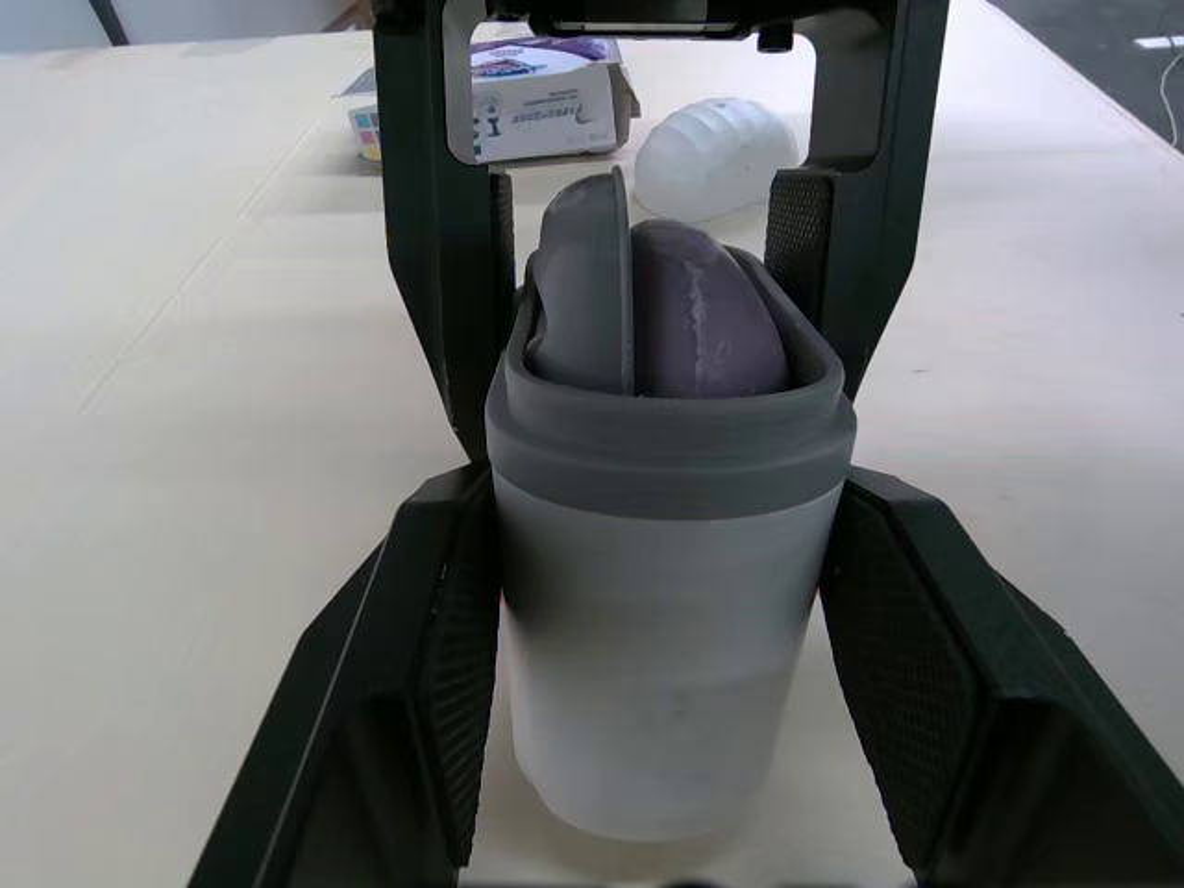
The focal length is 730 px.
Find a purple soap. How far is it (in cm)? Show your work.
Position in the image: (705, 332)
Endpoints: (635, 310), (764, 307)
Size in the image = √((764 - 635)² + (310 - 307)²) = 129 px
True size ≈ 1.5 cm
Distance = focal length · true size / size in the image = 730 · 1.5 / 129 = 8.5 cm
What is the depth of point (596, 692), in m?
0.089
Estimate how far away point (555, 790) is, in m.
0.103
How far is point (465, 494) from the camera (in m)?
0.085
